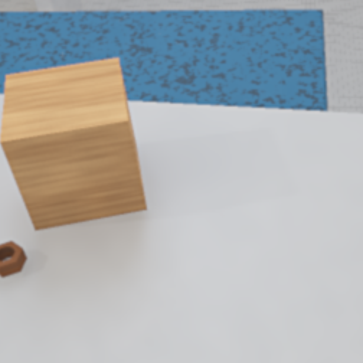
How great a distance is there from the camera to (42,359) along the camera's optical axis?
0.29 meters

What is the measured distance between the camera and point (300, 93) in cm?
42.5

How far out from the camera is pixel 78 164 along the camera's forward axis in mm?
326

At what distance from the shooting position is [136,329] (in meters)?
0.29

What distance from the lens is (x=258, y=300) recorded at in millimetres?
297

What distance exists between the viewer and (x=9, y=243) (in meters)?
0.33

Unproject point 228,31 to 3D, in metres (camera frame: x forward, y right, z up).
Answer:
(0.500, 0.038, 0.120)

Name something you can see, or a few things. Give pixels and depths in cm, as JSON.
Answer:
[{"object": "cube", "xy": [72, 143], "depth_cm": 31.7}, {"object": "nut", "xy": [4, 254], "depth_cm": 33.6}]

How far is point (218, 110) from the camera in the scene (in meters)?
0.42

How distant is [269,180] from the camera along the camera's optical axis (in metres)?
0.36
